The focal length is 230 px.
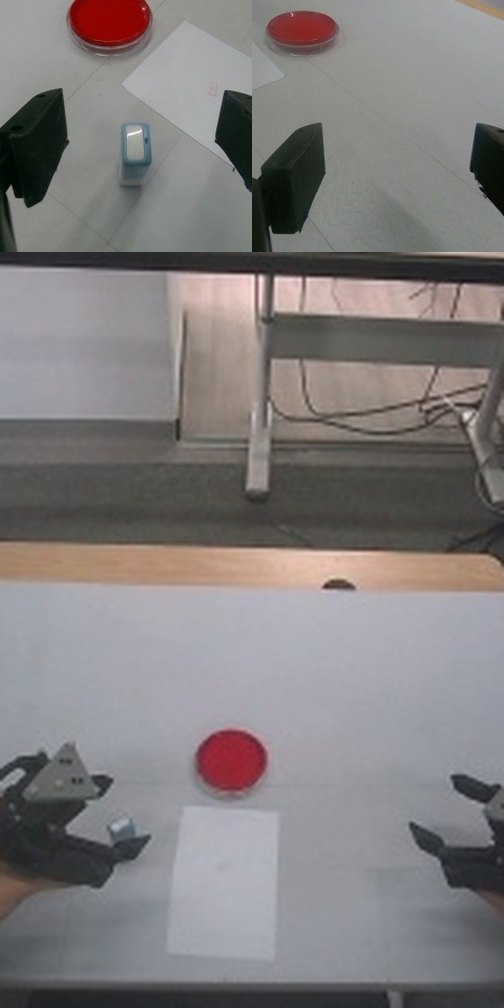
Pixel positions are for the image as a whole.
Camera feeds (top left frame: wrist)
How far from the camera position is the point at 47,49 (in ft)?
0.692

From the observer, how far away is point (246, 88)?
19.6 cm

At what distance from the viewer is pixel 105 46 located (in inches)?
7.76

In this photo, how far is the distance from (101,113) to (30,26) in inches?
4.81

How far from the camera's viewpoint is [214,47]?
0.215 meters

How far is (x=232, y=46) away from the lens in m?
0.216

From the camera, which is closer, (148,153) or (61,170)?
(148,153)

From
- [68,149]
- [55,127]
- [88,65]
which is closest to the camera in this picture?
[55,127]

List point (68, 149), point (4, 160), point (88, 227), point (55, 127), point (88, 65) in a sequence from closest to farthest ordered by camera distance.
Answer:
point (4, 160) < point (55, 127) < point (88, 227) < point (68, 149) < point (88, 65)

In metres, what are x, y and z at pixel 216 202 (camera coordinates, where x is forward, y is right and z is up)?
(0.157, 0.063, -0.053)

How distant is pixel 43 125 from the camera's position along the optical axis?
0.086 m

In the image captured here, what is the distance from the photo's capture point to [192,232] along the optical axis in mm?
149

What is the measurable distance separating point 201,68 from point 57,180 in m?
0.154

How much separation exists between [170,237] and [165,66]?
13.9cm

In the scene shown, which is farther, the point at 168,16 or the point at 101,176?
the point at 168,16

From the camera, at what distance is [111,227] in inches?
5.87

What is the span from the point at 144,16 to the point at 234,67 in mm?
95

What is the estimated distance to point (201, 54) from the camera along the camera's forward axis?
8.34 inches

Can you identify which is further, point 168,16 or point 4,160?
point 168,16

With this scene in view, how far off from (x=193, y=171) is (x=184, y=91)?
68 millimetres

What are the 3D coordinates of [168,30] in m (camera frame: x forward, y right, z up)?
(0.224, 0.042, 0.094)

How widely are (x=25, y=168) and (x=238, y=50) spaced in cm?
21.5

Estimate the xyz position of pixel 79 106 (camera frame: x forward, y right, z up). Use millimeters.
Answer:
(186, -38, 16)
